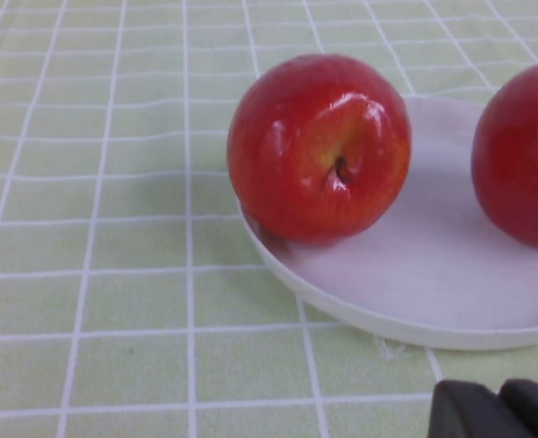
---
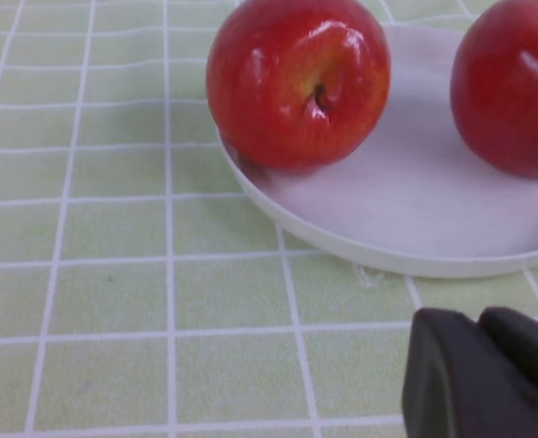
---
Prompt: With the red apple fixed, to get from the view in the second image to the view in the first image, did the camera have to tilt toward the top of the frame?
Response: yes

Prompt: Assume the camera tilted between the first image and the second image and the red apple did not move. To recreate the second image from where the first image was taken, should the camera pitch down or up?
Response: down

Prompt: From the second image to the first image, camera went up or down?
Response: up

